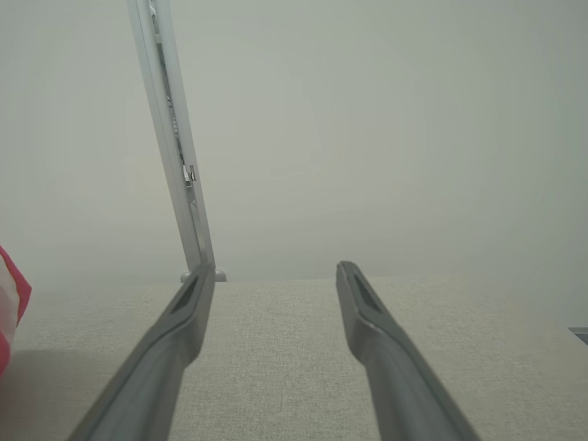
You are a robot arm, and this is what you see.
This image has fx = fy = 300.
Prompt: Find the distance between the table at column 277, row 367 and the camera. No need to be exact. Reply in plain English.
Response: The photo places the table at column 277, row 367 at a depth of 271 mm.

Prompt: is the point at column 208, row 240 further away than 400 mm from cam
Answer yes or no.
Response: Yes.

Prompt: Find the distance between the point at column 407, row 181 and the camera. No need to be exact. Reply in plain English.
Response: Seen from the camera, the point at column 407, row 181 lies at a depth of 657 mm.

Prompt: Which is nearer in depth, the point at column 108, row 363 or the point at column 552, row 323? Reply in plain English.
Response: Of the point at column 108, row 363 and the point at column 552, row 323, nearest the camera position is the point at column 108, row 363.

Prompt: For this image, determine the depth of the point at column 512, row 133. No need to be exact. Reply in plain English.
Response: Judging by eye, the point at column 512, row 133 is 615 mm from the camera.

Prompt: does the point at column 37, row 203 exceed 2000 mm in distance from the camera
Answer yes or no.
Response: No.

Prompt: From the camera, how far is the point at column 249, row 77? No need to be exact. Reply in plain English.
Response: The distance between the lens and the point at column 249, row 77 is 606 mm.

